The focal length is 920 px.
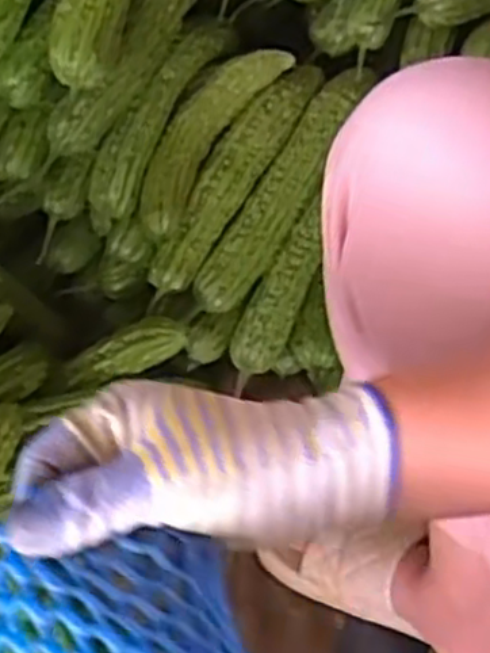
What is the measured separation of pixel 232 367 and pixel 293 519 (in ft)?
1.434

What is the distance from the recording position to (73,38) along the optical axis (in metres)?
0.663

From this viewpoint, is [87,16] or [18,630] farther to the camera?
[87,16]

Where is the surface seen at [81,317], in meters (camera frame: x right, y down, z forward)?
(-0.143, -0.007, 0.800)

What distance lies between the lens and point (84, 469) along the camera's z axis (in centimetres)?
33.3

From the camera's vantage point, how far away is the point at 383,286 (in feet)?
1.545

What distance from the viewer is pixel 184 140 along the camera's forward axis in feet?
2.408

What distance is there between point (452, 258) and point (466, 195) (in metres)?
0.031

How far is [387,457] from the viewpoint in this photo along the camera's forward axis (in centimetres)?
34.9

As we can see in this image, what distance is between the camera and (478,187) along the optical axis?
0.451m

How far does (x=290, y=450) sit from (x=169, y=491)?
0.049 m

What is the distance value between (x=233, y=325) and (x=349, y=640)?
0.270 meters

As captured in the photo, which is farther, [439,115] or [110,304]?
[110,304]

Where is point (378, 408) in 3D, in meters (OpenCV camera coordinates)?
(0.051, 0.032, 0.353)

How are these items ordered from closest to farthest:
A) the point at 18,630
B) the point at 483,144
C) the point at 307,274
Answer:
the point at 18,630, the point at 483,144, the point at 307,274

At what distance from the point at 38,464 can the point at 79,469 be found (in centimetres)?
1.5

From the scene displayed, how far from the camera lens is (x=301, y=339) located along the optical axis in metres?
0.764

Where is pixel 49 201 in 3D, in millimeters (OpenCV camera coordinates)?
(-159, -101, 748)

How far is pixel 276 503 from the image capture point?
0.338 m

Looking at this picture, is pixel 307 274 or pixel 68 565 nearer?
pixel 68 565

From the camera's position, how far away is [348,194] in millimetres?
481

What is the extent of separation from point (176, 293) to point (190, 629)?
47.1 centimetres

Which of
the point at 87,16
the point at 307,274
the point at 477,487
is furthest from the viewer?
the point at 307,274
